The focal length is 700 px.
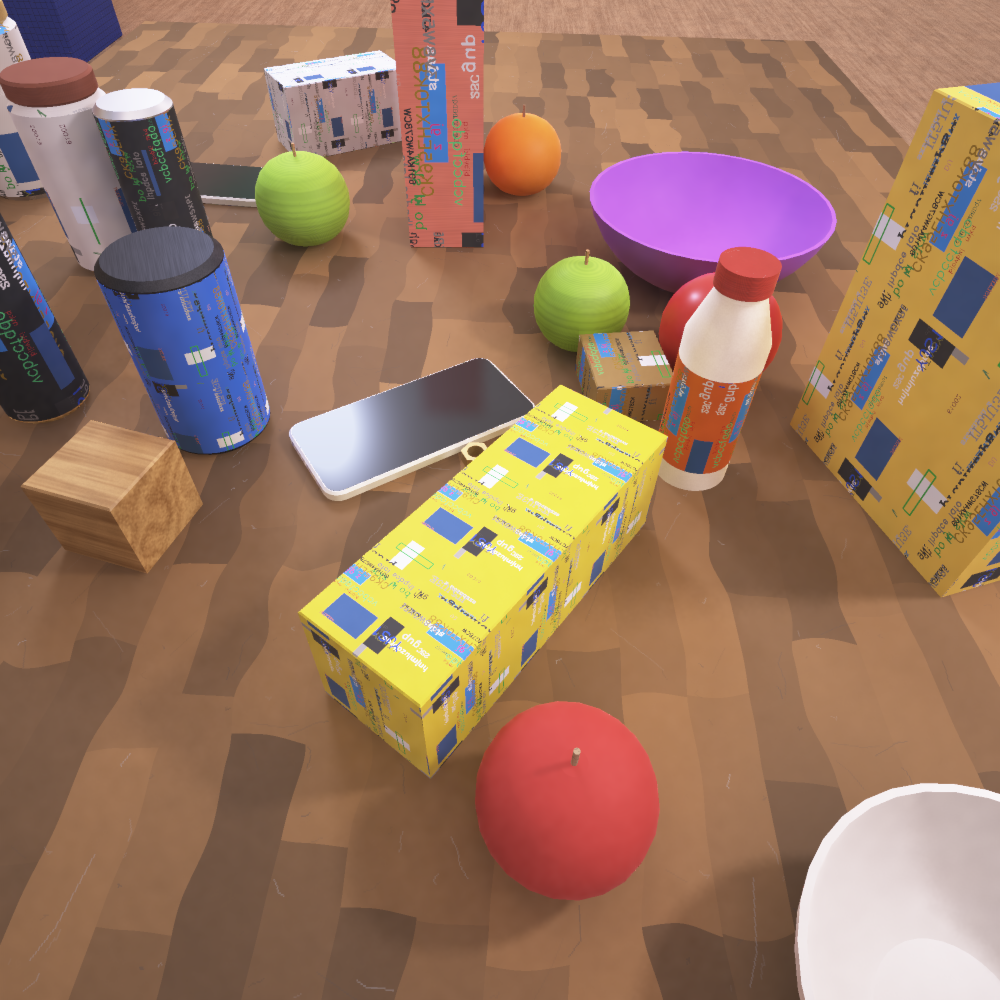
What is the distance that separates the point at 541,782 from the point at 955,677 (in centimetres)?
23.6

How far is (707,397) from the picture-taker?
14.99 inches

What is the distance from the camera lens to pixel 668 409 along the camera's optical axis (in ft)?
1.345

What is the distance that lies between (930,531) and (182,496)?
1.350 ft

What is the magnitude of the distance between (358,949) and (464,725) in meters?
0.092

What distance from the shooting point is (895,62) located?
3054 millimetres

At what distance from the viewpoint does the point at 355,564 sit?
0.993 ft

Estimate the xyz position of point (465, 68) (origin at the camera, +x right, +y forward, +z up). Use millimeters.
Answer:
(-26, 522, 320)

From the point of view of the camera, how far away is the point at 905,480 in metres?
0.389

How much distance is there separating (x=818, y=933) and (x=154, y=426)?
0.451 metres

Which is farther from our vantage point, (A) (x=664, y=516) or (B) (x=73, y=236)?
(B) (x=73, y=236)

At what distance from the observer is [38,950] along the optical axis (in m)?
0.266

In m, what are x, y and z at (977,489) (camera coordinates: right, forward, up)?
(0.235, 0.346, 0.005)

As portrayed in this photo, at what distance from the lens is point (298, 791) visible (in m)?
0.308

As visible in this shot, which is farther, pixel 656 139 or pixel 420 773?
pixel 656 139

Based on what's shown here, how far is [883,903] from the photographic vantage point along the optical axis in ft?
0.902

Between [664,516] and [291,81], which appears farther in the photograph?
[291,81]
